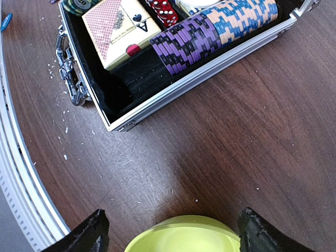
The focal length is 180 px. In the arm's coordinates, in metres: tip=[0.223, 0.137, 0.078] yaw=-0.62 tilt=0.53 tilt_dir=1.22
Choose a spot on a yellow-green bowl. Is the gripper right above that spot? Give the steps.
Yellow-green bowl: pixel (183, 237)
Going straight down, the gripper lands at: (185, 189)
Offset right in the picture ≈ -0.002 m
Offset up in the picture ≈ -0.053 m
Picture right, in the arm's axes = (cos(yaw), sin(yaw)) = (cos(-0.62), sin(-0.62)) = (0.814, -0.581)
Picture up, in the arm's axes = (-sin(yaw), cos(yaw)) = (0.581, 0.814)
Move = offset right · picture right + offset up · picture up = -0.002 · (0.814, -0.581) + (-0.053) · (0.581, 0.814) = (-0.032, -0.042) m
Target = tip + move = (0.223, 0.137) + (-0.032, -0.042) = (0.191, 0.095) m
Distance to move = √((-0.032)² + (-0.042)²) = 0.053 m
Lined up (within 0.02 m)? 0.053 ≥ 0.02, so no
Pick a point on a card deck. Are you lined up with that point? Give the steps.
Card deck: pixel (123, 31)
Going straight down, the gripper lands at: (185, 189)
Offset right in the picture ≈ -0.053 m
Offset up in the picture ≈ 0.151 m
Picture right, in the arm's axes = (cos(yaw), sin(yaw)) = (cos(-0.62), sin(-0.62)) = (0.814, -0.581)
Picture up, in the arm's axes = (-sin(yaw), cos(yaw)) = (0.581, 0.814)
Move = offset right · picture right + offset up · picture up = -0.053 · (0.814, -0.581) + 0.151 · (0.581, 0.814) = (0.045, 0.154) m
Target = tip + move = (0.223, 0.137) + (0.045, 0.154) = (0.268, 0.291) m
Distance to move = √(0.045² + 0.154²) = 0.160 m
Lined up (within 0.02 m)? 0.160 ≥ 0.02, so no
